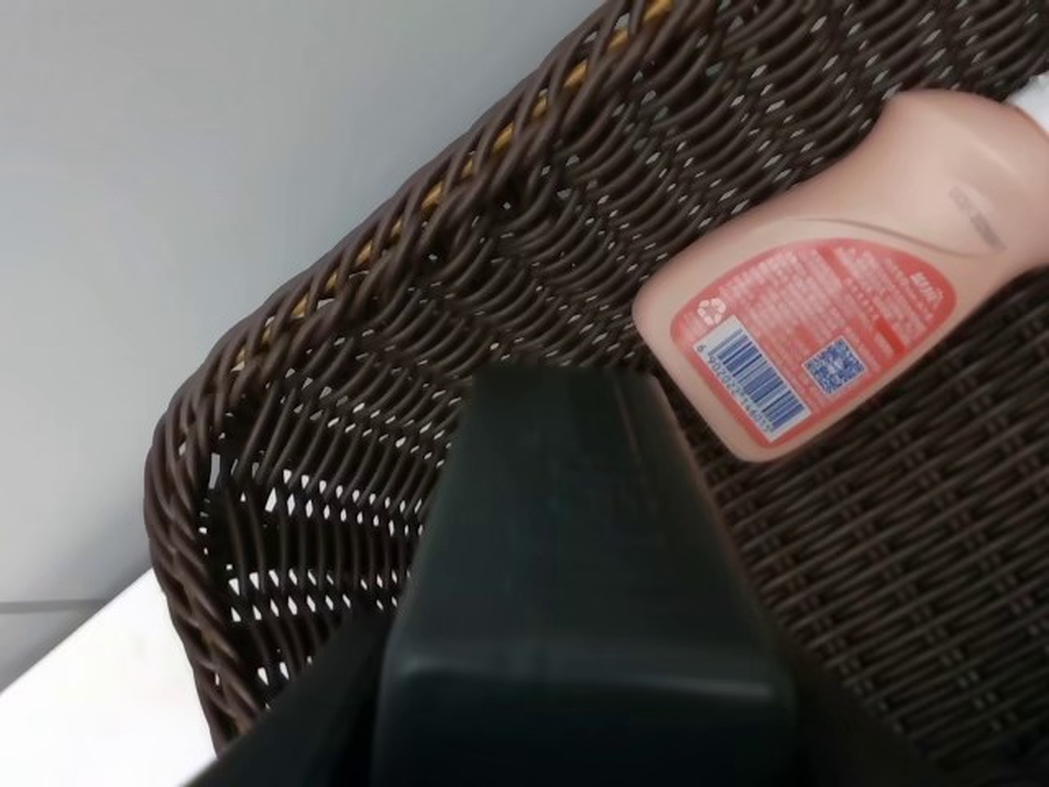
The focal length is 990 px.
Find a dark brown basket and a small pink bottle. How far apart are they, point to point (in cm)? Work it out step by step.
Dark brown basket: at (894, 541), depth ≈ 26.0 cm
Small pink bottle: at (792, 312), depth ≈ 22.6 cm
Difference in the image plane ≈ 6.7 cm
Depth difference = 26.0 - 22.6 = 3.4 cm
Total distance = sqrt(difference in the image plane^2 + depth difference^2) = sqrt(6.7^2 + 3.4^2) = 7.5 cm
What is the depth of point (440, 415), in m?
0.287
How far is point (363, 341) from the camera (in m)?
0.254
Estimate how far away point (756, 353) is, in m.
0.231
